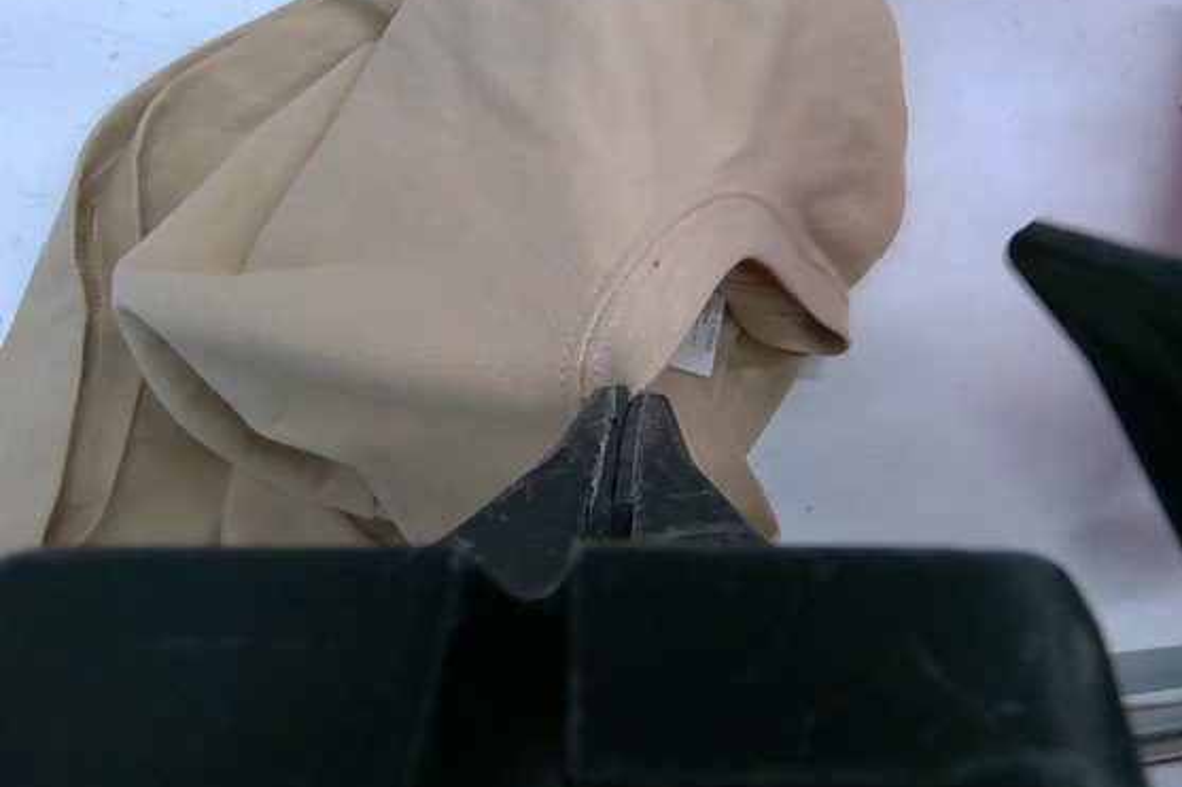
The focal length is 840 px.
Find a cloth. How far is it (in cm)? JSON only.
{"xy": [446, 198], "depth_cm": 21.9}
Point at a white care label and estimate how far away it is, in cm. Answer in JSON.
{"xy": [701, 351], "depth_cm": 29.8}
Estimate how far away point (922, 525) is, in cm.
33.8
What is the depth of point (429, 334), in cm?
19.7
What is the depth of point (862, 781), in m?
0.029
